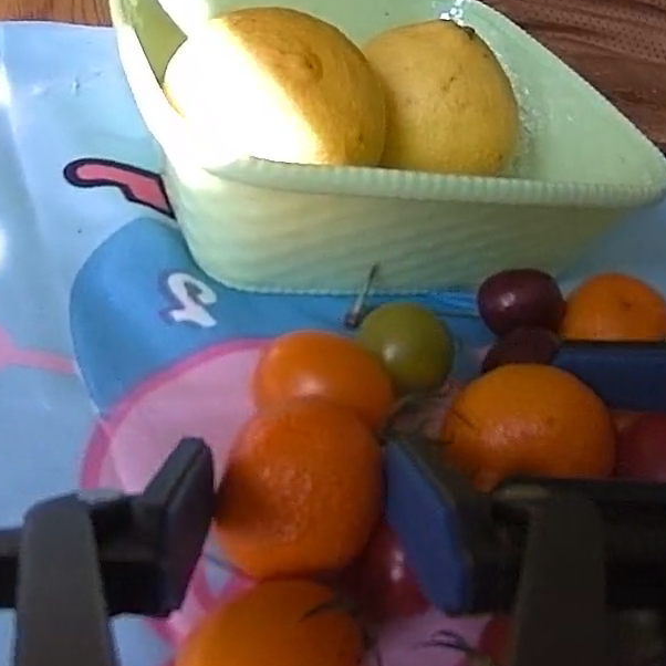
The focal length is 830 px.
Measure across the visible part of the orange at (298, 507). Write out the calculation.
Real size ≈ 3.5 cm
Edges: (298, 399), (298, 574)
Apparent size = 574 - 399 = 175 px
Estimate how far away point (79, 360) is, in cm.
20.3
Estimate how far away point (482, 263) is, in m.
0.25
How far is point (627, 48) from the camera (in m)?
0.53
